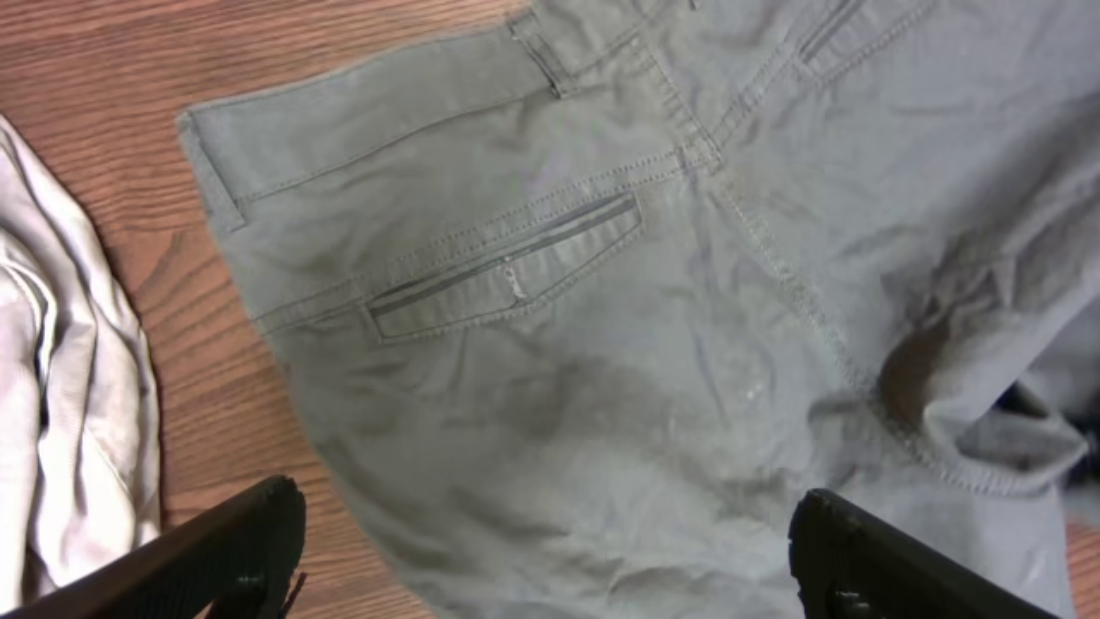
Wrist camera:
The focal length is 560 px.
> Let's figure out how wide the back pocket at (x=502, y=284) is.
Somewhere near 3.4 centimeters.
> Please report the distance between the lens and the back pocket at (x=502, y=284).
Roughly 27.5 centimeters from the viewpoint.
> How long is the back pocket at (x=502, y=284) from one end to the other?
Roughly 14.0 centimeters at its longest.
